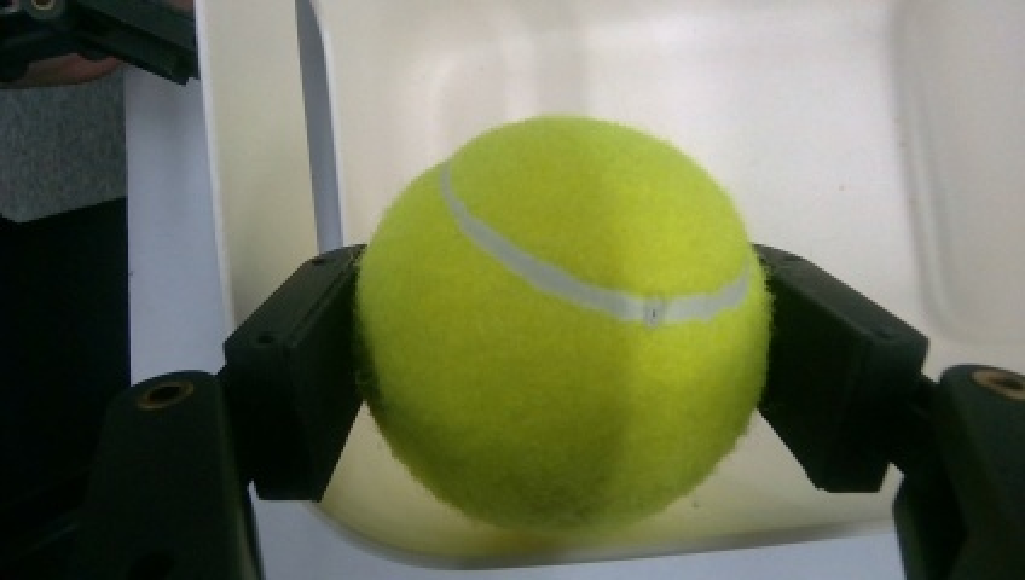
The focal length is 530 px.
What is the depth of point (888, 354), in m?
0.07
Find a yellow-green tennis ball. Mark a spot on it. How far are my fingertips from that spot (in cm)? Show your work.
Where the fingertips would meet: at (553, 320), depth ≈ 11.2 cm
Yellow-green tennis ball: at (564, 298), depth ≈ 6.7 cm
Ahead = object depth − fingertip depth = 6.7 − 11.2 = -4.5 cm
Right of the fingertips ≈ -0.2 cm
Down from the fingertips ≈ -0.5 cm
Straight-line distance = √(ahead² + right² + down²) = √((-4.5)² + (-0.2)² + (-0.5)²) = 4.5 cm
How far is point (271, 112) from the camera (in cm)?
11.0
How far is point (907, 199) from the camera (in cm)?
23.4
